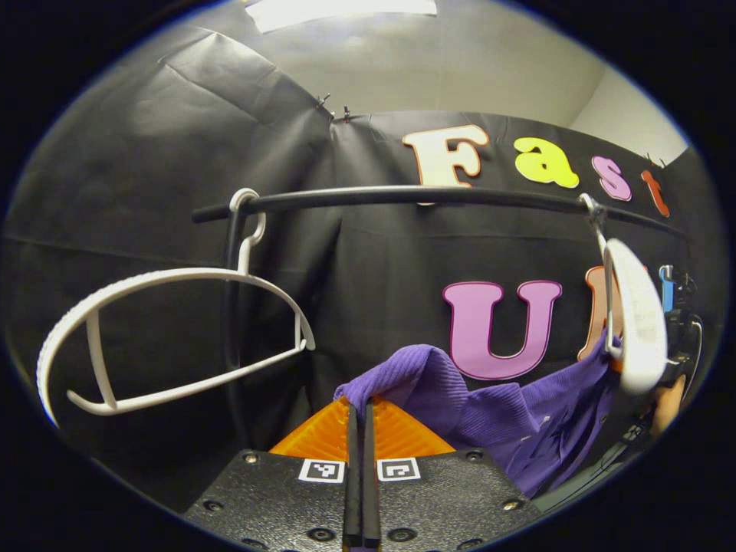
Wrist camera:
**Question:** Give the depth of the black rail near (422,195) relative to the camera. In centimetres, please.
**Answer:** I'd estimate 19.0 centimetres.

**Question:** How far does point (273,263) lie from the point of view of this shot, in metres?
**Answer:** The camera is 0.453 metres from point (273,263).

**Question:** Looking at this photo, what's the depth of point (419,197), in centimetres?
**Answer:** The depth is 19.1 centimetres.

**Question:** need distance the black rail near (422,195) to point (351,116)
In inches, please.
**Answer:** 34.2 inches or so.

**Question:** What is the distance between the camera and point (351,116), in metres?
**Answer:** Its depth is about 0.769 metres.

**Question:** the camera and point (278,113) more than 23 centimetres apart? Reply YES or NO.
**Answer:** YES

